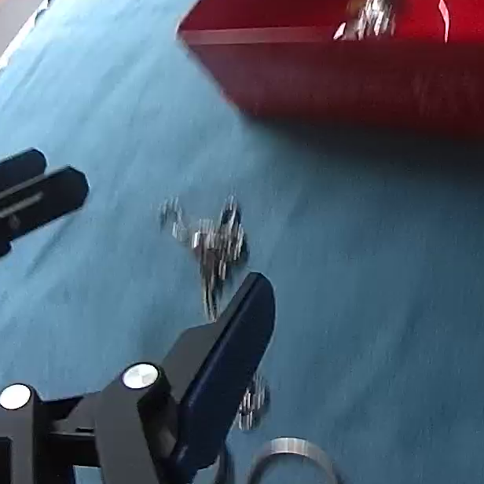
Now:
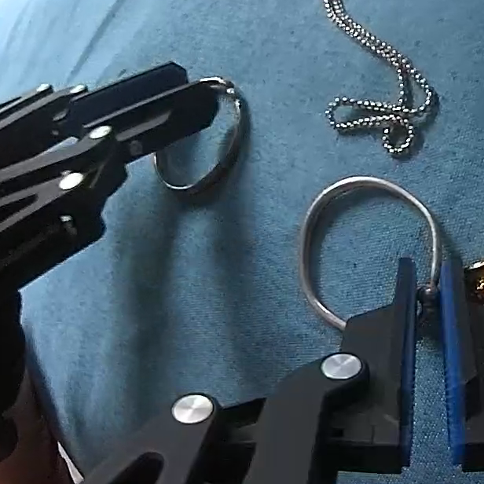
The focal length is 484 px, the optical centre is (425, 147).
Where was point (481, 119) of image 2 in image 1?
[293, 415]
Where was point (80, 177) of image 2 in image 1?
moved
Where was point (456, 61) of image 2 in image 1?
[281, 371]
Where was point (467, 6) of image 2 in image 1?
[291, 331]
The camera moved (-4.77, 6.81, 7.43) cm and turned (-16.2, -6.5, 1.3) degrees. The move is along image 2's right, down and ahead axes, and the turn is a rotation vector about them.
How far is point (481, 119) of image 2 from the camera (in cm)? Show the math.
Same point in image 1: (293, 415)
Lens distortion: too large to triangulate
Depth by eye ~ 13.5 cm
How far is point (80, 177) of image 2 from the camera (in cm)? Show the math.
Same point in image 1: it moved, so can't triangulate
Depth by eye ~ 10.9 cm
